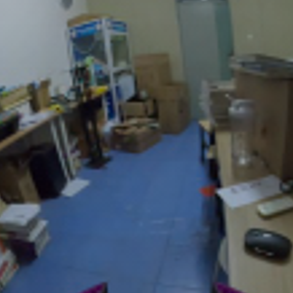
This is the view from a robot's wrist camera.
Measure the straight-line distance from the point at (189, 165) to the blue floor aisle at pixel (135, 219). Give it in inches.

Estimated: 38.0 inches.

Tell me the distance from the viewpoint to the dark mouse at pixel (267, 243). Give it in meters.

0.379 meters from the camera.

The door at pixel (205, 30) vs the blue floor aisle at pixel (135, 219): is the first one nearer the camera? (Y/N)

N.

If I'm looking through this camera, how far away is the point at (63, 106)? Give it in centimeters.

I'd say 240.0 centimeters.

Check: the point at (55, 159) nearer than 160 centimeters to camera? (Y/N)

N.

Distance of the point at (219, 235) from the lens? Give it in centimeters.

Around 141.0 centimeters.

